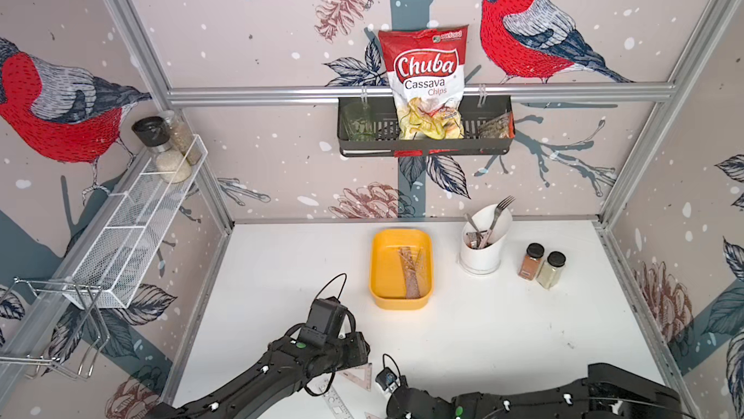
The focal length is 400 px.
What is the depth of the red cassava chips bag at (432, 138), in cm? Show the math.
Actual size ≈ 13.9 cm
Opposite edges: (401, 140), (462, 137)
Apparent size = √((462 - 401)² + (140 - 137)²) = 61 px
Depth = focal length · actual size / apparent size = 400 · 13.9 / 61 = 91.1 cm
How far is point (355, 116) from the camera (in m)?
0.904
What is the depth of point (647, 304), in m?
1.081
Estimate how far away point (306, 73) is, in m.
0.940
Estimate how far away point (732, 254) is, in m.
0.810
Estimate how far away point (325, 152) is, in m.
1.103
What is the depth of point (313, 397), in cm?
69.7
